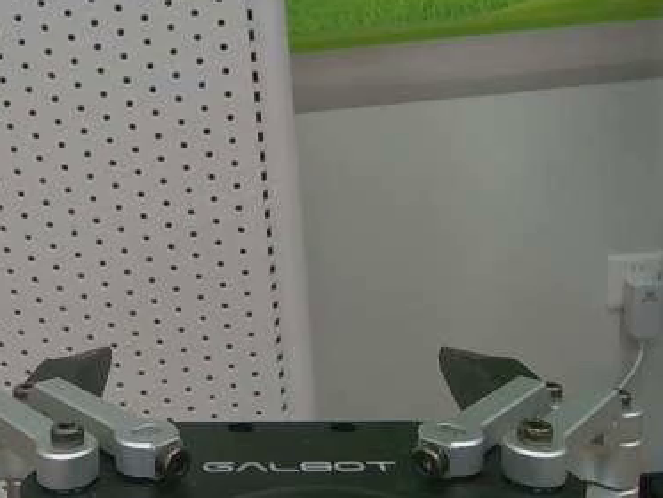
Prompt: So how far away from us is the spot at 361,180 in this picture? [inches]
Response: 40.9 inches.

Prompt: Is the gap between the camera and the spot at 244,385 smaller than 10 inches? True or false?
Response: False.

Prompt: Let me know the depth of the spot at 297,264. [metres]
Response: 0.529 metres.

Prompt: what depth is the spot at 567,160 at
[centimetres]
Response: 106.3 centimetres.

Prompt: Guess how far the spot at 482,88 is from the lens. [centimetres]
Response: 101.8 centimetres.

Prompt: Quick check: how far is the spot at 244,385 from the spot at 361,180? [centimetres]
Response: 55.7 centimetres.

